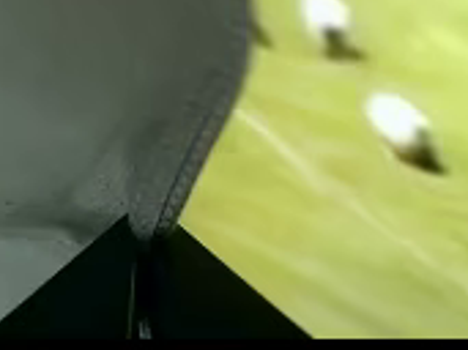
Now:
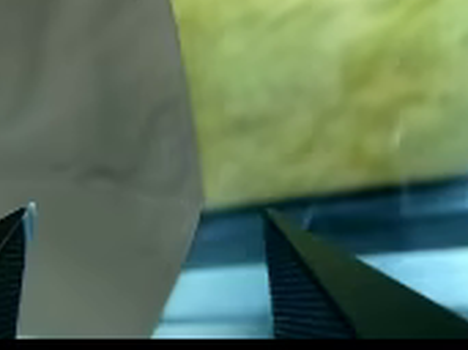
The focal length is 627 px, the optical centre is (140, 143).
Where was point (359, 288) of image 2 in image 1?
on the gripper
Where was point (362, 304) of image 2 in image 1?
on the gripper
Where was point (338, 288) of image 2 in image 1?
on the gripper
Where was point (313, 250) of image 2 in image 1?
on the gripper
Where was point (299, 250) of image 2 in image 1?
on the gripper
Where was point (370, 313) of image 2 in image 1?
on the gripper
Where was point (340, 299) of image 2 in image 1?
on the gripper
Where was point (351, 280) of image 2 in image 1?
on the gripper
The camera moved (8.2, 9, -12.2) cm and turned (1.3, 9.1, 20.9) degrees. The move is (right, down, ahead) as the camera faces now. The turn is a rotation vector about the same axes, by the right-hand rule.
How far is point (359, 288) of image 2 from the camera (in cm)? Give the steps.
Same point in image 1: it moves with the camera, so can't triangulate
Estimated depth ≈ 14.0 cm
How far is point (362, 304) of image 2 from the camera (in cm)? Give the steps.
Same point in image 1: it moves with the camera, so can't triangulate
Estimated depth ≈ 13.3 cm
